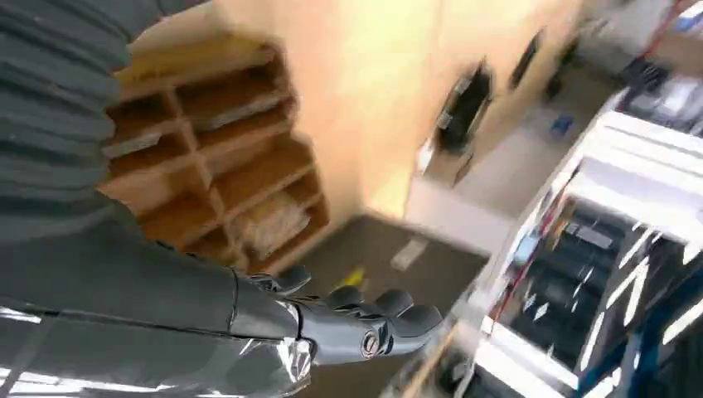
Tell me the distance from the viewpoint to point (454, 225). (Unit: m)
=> Approximately 0.781 m.
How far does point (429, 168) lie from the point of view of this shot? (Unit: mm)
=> Approximately 886 mm.
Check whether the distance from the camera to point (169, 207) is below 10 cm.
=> No.
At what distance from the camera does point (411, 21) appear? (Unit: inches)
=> Approximately 21.3 in.
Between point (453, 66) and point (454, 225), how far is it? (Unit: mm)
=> Approximately 333 mm.
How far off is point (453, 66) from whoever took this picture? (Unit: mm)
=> Approximately 738 mm.
